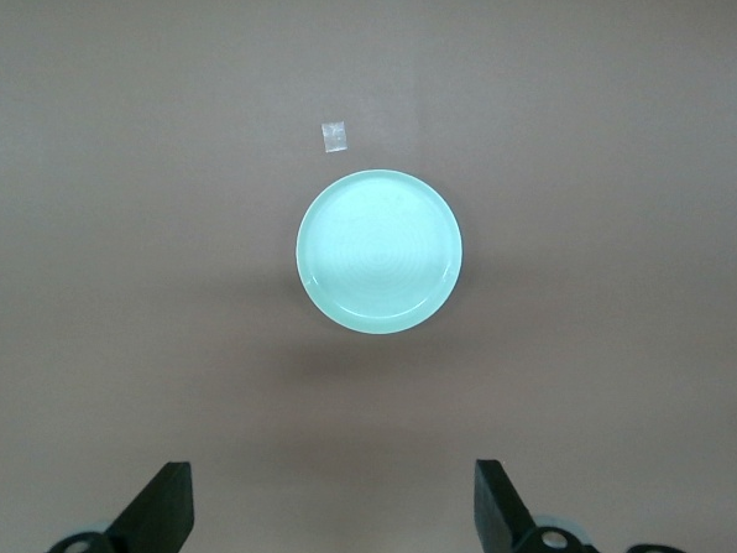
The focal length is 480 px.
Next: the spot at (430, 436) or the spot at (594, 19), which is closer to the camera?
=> the spot at (594, 19)
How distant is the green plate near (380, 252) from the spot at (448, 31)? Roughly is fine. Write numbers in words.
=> ten inches
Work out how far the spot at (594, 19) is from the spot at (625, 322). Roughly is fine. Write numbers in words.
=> thirteen inches
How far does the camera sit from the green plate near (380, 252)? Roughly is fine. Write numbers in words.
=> twenty-two inches
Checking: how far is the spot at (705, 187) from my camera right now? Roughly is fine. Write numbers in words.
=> twenty-one inches
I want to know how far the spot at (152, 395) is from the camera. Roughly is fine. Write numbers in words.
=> twenty-three inches
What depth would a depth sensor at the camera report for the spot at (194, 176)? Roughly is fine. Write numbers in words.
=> twenty-one inches
